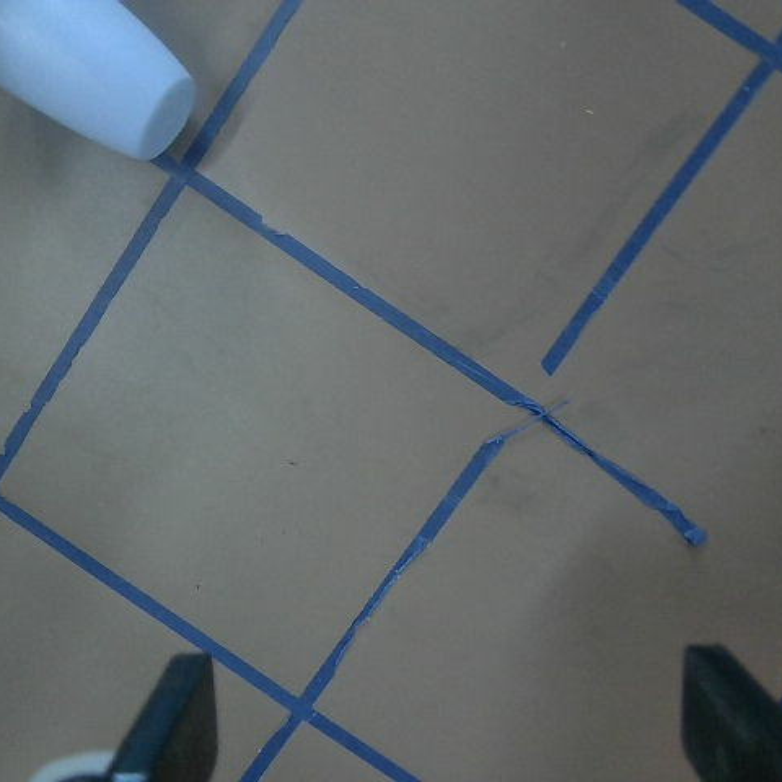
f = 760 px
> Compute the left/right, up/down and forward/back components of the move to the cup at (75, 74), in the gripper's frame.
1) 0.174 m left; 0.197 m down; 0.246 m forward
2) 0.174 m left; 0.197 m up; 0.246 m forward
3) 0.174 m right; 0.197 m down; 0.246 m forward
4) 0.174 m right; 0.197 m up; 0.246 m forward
2) 0.174 m left; 0.197 m up; 0.246 m forward
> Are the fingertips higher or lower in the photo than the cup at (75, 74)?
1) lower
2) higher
1) lower
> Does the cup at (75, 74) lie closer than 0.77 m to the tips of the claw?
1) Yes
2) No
1) Yes
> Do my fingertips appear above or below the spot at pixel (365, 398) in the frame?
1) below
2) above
1) below
